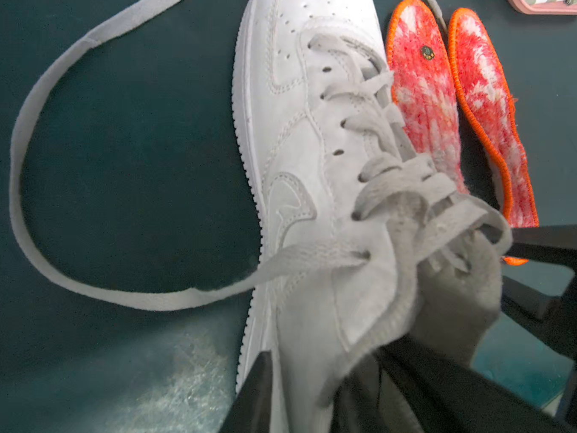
(1) Which direction along the image's vertical axis must the gripper shift to point at the shoe near 365,220? Return JSON.
Solution: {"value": "up"}
(2) Need to know: does aligning with the shoe near 365,220 require a leftward move of the jaws? Return JSON.
Solution: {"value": false}
(3) What's the remaining forward stroke to the shoe near 365,220 (mm)? Roughly is fine. Return JSON.
Solution: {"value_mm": 19}
